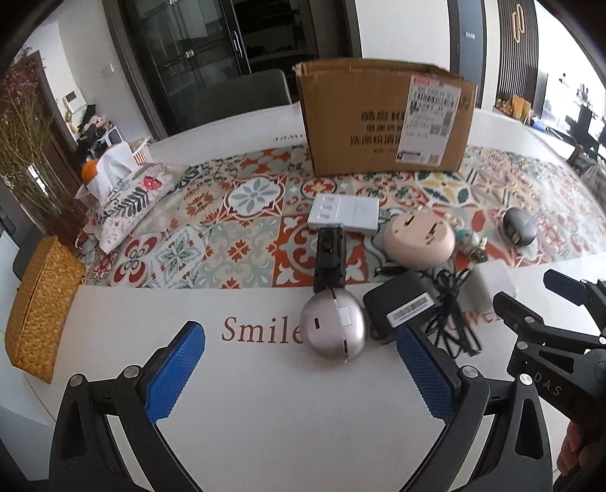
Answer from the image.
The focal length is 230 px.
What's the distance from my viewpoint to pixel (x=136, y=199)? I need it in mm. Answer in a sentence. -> In this image, the depth of pixel (x=136, y=199) is roughly 324 mm.
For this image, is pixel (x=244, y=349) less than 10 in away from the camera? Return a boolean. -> true
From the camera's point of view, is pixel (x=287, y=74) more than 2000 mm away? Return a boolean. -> true
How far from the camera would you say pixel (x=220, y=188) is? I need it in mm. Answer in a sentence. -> From the lens, pixel (x=220, y=188) is about 354 mm away.
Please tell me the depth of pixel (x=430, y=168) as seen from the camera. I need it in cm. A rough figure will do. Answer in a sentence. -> From the viewpoint of this photo, pixel (x=430, y=168) is 29 cm away.
